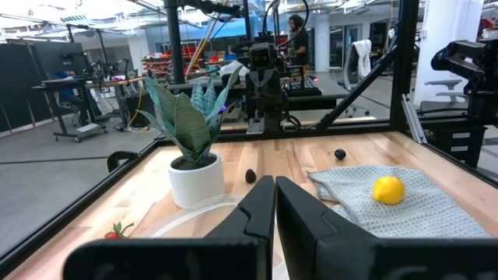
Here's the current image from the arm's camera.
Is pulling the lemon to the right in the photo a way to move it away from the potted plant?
yes
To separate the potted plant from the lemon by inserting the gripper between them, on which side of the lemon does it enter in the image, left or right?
left
